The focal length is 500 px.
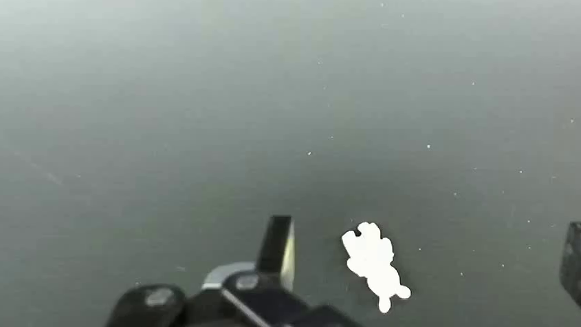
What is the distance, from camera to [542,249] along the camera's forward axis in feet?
1.717

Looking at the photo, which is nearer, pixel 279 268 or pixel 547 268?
pixel 279 268

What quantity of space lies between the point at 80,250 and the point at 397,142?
35.8cm

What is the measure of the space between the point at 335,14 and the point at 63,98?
0.279 meters

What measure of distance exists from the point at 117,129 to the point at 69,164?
6.5cm

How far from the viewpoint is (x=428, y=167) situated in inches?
20.06

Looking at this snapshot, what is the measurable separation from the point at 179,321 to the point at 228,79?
0.412m

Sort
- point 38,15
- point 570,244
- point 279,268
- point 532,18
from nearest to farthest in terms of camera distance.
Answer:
point 279,268, point 570,244, point 532,18, point 38,15

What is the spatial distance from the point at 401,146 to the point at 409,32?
112mm

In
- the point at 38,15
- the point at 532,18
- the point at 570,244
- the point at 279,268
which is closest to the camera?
the point at 279,268

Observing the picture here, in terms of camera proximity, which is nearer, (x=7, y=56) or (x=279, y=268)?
(x=279, y=268)

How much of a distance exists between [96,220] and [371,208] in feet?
0.959

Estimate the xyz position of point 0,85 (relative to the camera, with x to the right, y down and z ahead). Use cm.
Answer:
(-28.1, -7.6, 52.3)

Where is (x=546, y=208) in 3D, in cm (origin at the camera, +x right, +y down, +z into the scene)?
(27.1, 4.8, 51.1)

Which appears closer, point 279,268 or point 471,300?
point 279,268

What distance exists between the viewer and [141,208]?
0.547 m

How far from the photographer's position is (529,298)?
540 mm

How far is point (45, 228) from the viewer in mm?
563

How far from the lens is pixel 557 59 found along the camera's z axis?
1.546 feet

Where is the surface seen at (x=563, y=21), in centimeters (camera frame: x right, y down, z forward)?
(25.8, -13.4, 46.1)

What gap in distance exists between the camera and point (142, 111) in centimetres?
51.8

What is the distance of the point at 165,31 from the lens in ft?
1.623

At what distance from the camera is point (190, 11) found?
487mm
